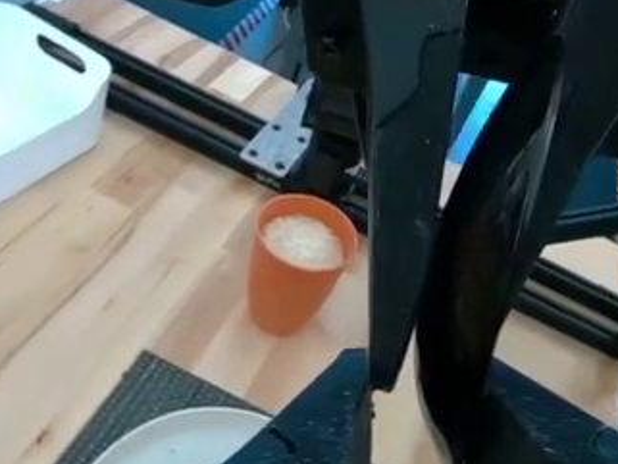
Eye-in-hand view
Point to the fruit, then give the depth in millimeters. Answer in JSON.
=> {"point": null, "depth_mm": null}
Locate the orange cup and estimate the distance from the camera (millimeters). Answer in JSON.
=> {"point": [305, 264], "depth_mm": 472}
